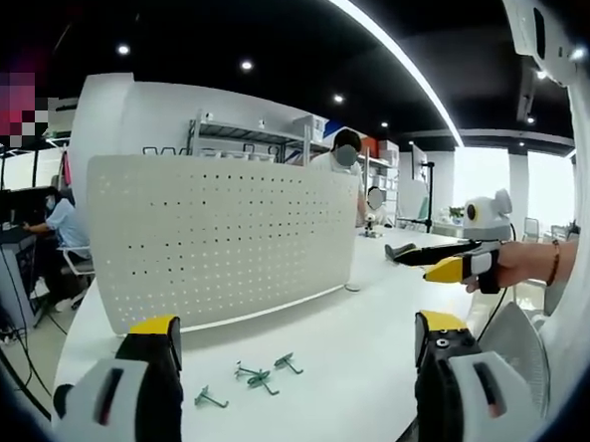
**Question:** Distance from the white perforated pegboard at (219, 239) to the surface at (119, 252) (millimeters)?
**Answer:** 211

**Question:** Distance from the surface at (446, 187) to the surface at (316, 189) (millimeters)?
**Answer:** 5491

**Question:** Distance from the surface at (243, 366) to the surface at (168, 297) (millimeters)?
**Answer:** 202

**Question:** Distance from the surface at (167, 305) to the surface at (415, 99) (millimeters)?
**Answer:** 4478

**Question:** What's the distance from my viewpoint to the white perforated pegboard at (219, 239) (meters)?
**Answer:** 0.411

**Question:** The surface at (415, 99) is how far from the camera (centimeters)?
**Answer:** 303.9

